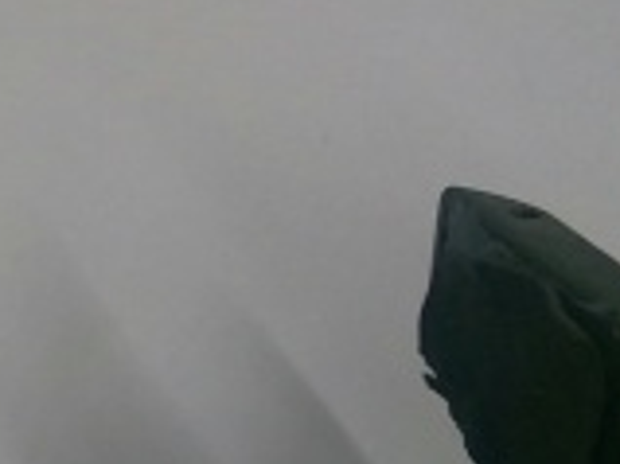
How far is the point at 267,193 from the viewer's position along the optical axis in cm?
15.1

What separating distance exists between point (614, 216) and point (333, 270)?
47mm

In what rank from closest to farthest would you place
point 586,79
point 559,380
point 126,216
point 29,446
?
point 559,380, point 29,446, point 126,216, point 586,79

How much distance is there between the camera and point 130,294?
0.452ft

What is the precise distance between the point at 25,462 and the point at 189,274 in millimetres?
40

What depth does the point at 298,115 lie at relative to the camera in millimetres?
161

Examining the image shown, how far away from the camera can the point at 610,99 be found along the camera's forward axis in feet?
0.549

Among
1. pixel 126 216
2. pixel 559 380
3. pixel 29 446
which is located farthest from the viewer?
pixel 126 216

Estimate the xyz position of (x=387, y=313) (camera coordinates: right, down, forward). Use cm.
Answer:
(1.1, 1.3, 14.0)

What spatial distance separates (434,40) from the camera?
6.80 inches

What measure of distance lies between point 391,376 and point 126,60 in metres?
0.080

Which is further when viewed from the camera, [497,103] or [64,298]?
[497,103]

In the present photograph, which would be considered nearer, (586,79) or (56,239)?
(56,239)

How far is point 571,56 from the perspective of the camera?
0.172m

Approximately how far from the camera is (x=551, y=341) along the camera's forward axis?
8.2 centimetres

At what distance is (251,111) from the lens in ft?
0.526

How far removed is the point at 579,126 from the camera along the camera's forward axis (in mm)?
163

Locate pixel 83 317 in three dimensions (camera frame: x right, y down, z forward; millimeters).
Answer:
(-37, 14, 135)

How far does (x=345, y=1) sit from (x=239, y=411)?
90mm

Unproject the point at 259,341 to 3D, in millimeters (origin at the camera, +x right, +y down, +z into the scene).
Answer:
(-8, 17, 136)

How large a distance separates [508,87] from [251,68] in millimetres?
48

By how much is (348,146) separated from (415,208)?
0.017 meters

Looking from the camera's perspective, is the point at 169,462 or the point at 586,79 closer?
the point at 169,462
